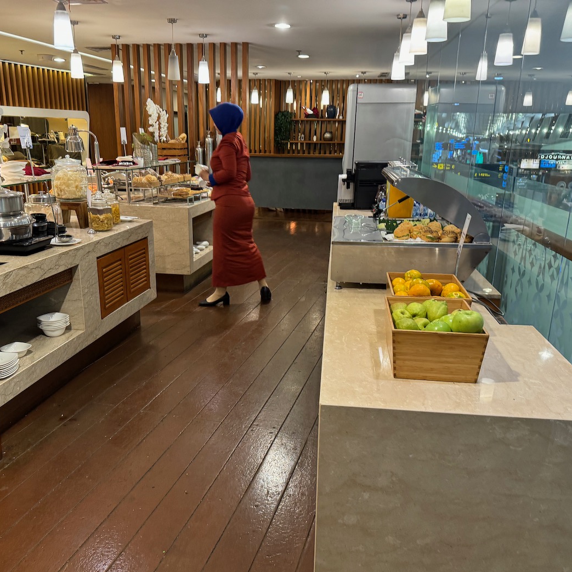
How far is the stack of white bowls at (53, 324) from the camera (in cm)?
324.8
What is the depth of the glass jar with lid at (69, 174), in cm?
368.9
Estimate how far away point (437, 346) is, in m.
1.646
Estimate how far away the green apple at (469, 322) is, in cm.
160.7
